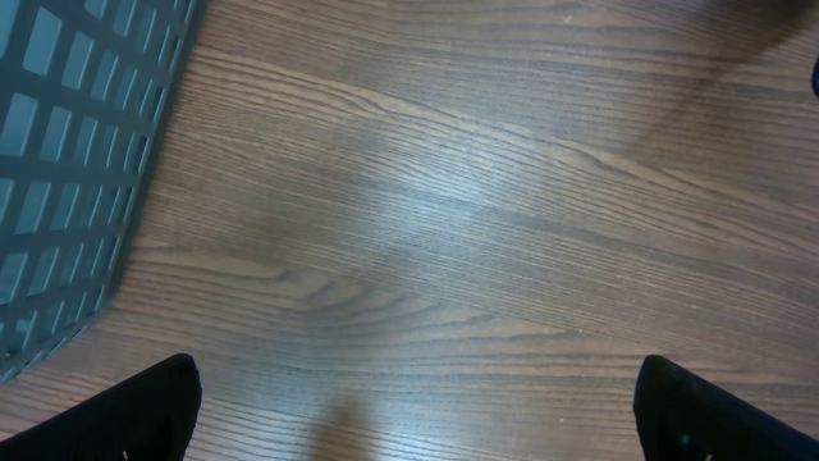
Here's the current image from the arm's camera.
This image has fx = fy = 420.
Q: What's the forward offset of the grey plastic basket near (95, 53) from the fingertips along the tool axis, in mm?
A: 149
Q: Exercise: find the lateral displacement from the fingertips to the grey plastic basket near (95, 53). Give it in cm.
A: left: 15.4
